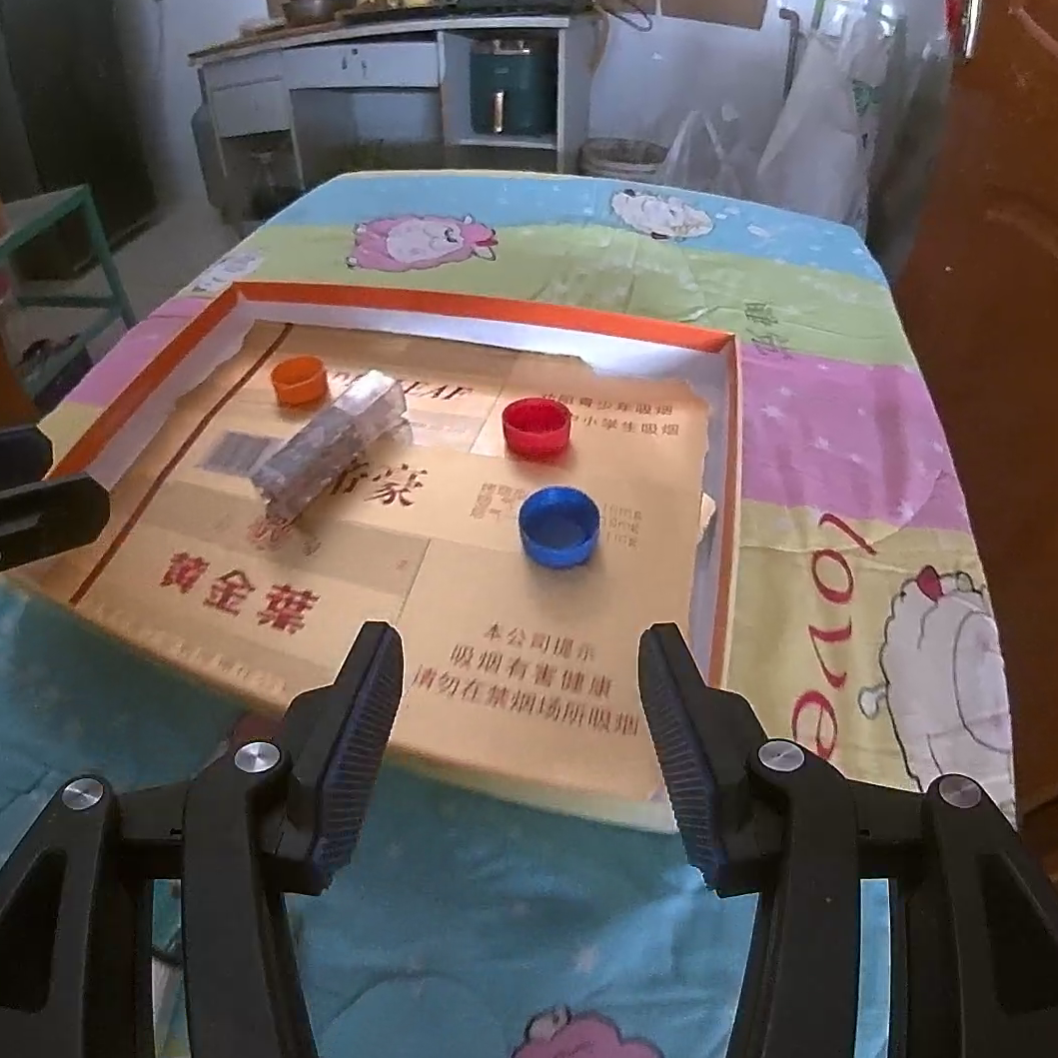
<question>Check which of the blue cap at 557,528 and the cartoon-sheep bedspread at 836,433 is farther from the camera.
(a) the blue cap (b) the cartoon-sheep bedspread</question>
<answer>(b)</answer>
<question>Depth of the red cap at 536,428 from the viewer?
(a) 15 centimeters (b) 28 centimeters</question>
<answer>(b)</answer>
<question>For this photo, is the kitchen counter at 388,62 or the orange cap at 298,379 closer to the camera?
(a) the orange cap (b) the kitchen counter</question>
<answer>(a)</answer>
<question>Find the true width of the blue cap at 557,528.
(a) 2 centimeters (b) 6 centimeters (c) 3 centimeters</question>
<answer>(c)</answer>
